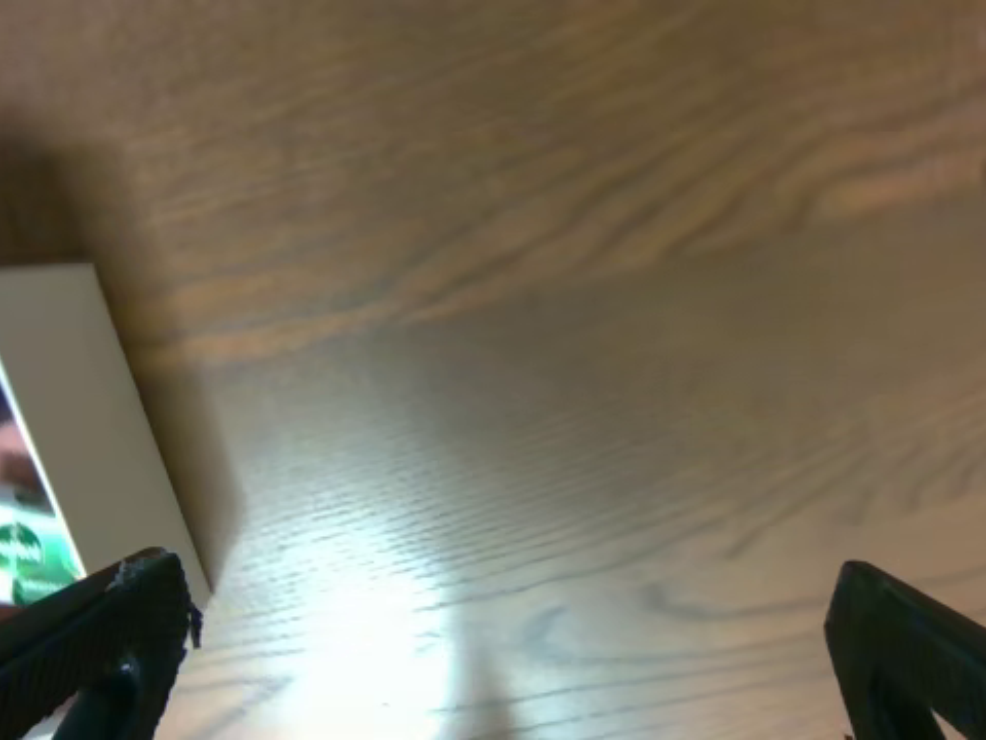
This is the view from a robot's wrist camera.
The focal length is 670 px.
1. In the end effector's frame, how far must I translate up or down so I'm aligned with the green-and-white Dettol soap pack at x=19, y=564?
down by 15.3 centimeters
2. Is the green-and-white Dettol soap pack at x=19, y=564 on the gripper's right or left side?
left
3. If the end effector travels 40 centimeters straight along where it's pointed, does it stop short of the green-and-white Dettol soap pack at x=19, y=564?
nope
